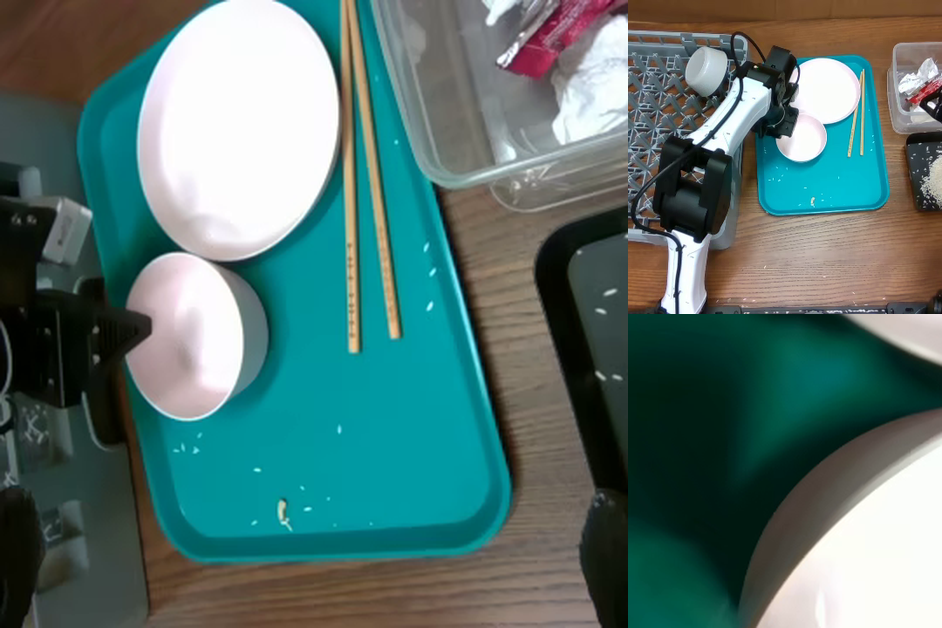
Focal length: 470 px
**Question:** How far does the camera sit from the spot at pixel [772, 407]?
A. 19.3 cm B. 10.8 cm
**Answer:** B

**Question:** Estimate the distance from the camera to the spot at pixel [894, 578].
A. 7.8 cm B. 12.5 cm
**Answer:** B

**Question:** How far is the spot at pixel [835, 343] from the spot at pixel [852, 423]? Measure in centimetres.
**Answer:** 1.9 cm.

**Question:** What's the as-the-crow-flies distance from the spot at pixel [836, 383] to the spot at pixel [894, 578]?
A. 8.9 cm B. 5.4 cm C. 1.9 cm D. 3.2 cm
**Answer:** B

**Question:** What is the distance between the spot at pixel [807, 324] and the spot at pixel [772, 407], measured point to point?
A. 4.2 cm B. 1.9 cm C. 19.3 cm D. 9.0 cm
**Answer:** B

